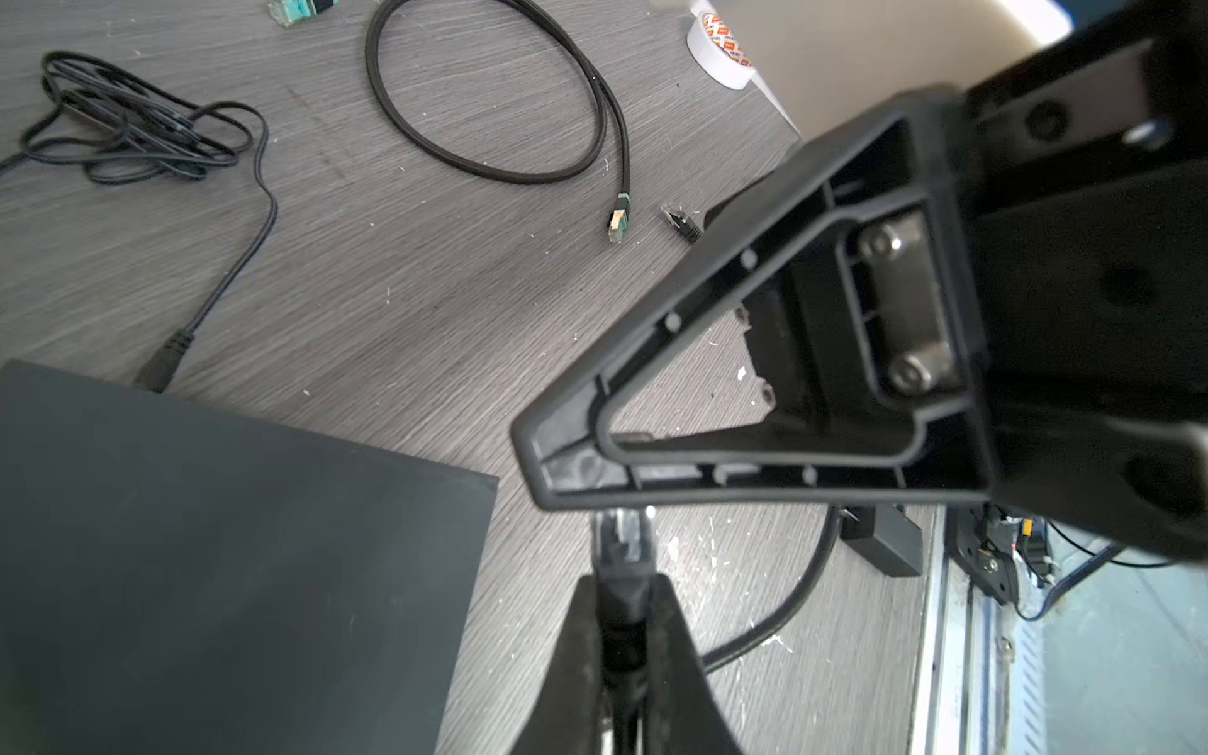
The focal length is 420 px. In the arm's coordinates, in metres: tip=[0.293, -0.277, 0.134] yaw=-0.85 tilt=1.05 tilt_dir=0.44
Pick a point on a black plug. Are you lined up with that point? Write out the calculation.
Black plug: pixel (153, 379)
Where the gripper would land, going straight down: (498, 612)
Gap right in the picture: about -0.139 m
Gap up in the picture: about 0.070 m
Picture right, in the arm's axes = (cos(yaw), sin(yaw)) = (cos(-0.85), sin(-0.85)) = (0.660, -0.751)
Picture up, in the arm's axes = (-sin(yaw), cos(yaw)) = (0.751, 0.660)
Move = gap right * picture right + gap up * picture up = -0.139 * (0.660, -0.751) + 0.070 * (0.751, 0.660) = (-0.039, 0.151) m
New position = tip + move = (0.293, -0.277) + (-0.039, 0.151) = (0.254, -0.126) m
Length of the move = sqrt((-0.039)^2 + 0.151^2) = 0.156 m
Lined up (within 0.02 m)? 0.156 >= 0.02, so no
